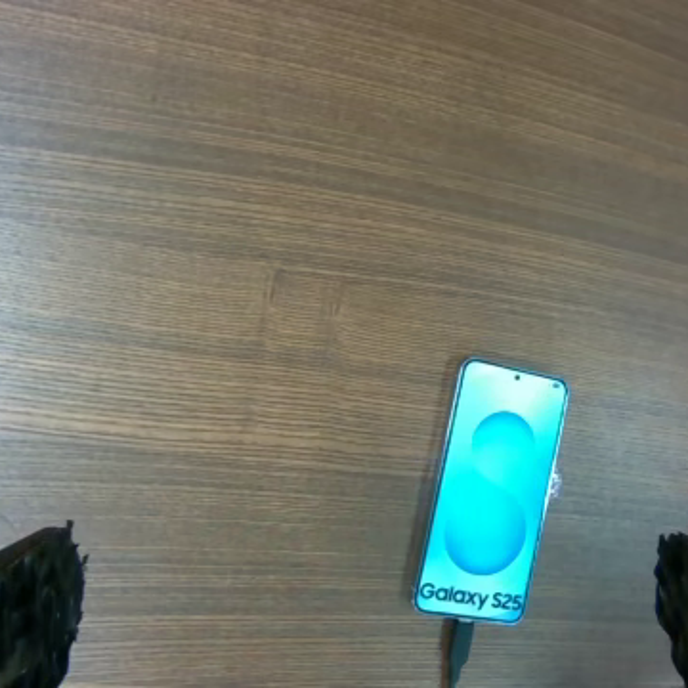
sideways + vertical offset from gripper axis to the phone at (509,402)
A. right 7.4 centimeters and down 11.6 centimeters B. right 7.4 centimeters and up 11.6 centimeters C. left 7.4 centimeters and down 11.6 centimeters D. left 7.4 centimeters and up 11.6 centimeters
A
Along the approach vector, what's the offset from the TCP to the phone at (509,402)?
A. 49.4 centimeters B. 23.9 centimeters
B
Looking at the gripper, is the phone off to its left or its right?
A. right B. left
A
